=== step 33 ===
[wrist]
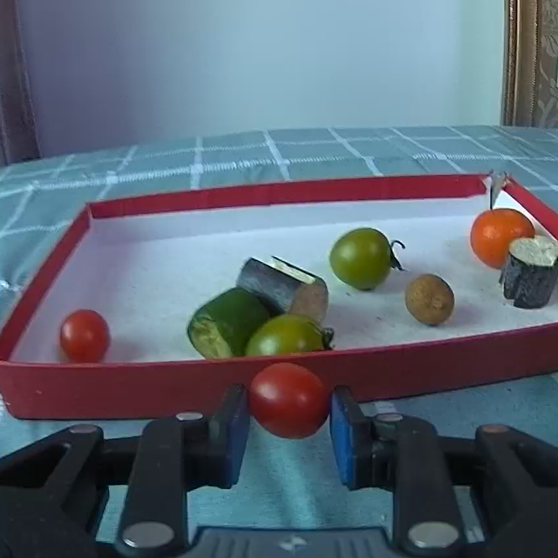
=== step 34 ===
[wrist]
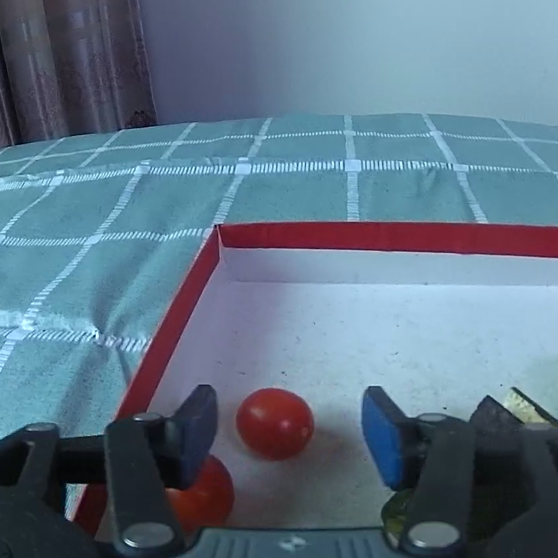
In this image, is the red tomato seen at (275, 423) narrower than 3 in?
Yes
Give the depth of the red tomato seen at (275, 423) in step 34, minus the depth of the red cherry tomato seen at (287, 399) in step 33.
1.1 in
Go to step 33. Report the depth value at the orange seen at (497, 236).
11.1 in
